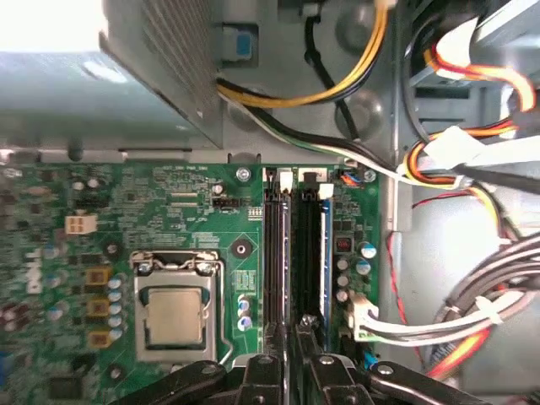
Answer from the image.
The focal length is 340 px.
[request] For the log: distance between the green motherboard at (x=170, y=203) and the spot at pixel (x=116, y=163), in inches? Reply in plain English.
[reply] approx 1.5 inches
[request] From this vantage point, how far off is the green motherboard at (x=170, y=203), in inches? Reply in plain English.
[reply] Estimated at 7.6 inches.
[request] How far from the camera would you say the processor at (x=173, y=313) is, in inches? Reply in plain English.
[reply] I'd estimate 7.5 inches.
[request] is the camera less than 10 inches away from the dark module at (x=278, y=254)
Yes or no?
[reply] Yes.
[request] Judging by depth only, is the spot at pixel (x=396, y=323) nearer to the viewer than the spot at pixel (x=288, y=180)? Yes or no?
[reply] No.
